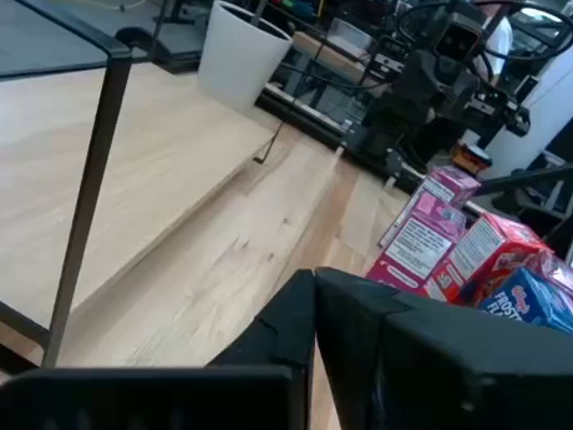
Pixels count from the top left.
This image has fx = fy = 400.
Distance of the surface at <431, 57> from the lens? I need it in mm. 564 mm.
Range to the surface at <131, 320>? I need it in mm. 252 mm.
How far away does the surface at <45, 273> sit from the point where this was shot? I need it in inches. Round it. 8 in.
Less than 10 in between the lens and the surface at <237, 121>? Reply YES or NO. NO.
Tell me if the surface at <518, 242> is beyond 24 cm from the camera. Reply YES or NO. YES.
